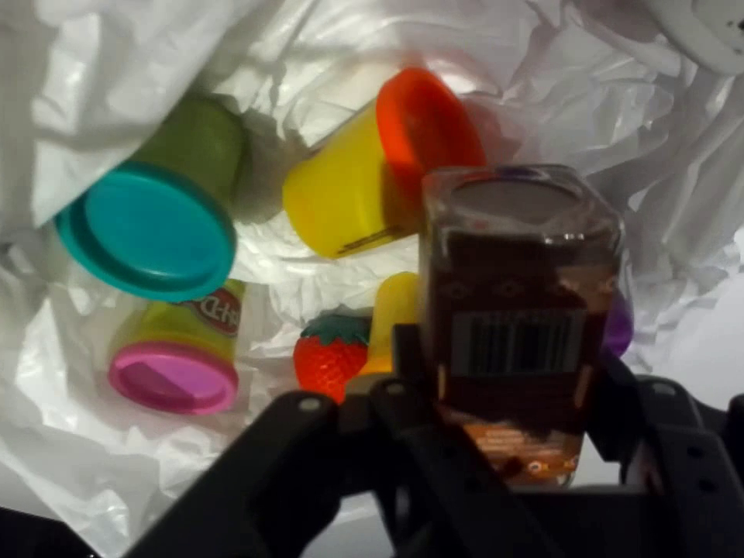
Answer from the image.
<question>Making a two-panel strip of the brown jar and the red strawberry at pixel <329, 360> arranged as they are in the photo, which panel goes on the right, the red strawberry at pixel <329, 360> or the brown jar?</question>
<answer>The brown jar</answer>
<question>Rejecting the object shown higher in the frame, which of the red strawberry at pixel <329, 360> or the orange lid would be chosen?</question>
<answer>The red strawberry</answer>
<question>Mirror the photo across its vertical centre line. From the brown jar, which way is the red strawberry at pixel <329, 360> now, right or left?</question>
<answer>Right</answer>
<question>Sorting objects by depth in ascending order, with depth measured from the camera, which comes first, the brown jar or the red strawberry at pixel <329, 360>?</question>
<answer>The brown jar</answer>
